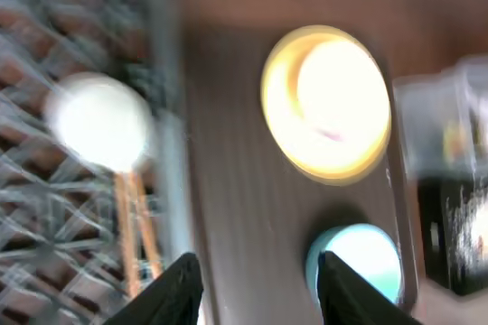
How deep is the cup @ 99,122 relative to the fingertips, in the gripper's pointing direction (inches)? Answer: I'd say 5.0 inches.
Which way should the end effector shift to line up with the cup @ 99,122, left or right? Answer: Going by the photo, left.
